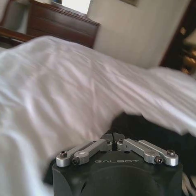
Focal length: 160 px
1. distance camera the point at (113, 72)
0.916 m
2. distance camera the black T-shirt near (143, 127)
0.462 m
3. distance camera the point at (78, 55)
1.022 m
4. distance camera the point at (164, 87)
0.974 m
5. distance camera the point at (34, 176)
0.225 m
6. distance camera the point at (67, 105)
0.435 m
